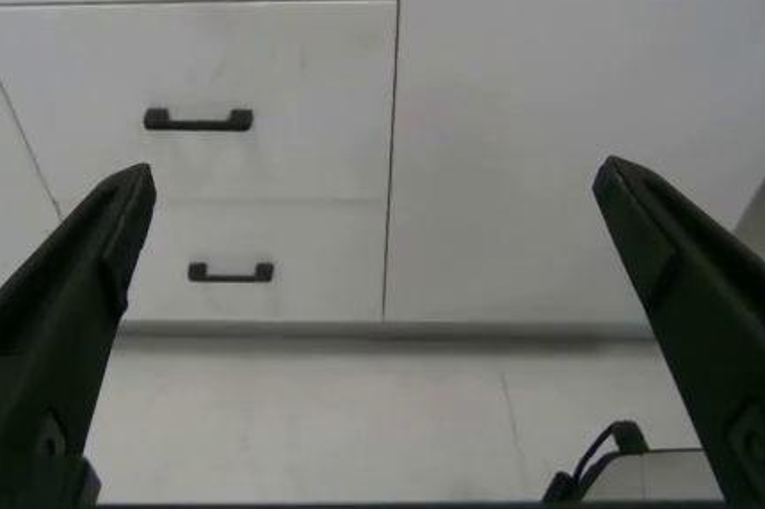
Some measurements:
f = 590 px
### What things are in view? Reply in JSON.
["gripper fingers", "white drawers", "black handles", "white cabinet panel", "pale floor", "white and black object"]

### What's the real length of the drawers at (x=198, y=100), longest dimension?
14.3in

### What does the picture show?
Two dark gripper fingers frame a view of white cabinetry with black handles above a pale floor, with a partly visible white and black object at the lower right.

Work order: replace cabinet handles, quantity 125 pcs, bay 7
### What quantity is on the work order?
125 pcs

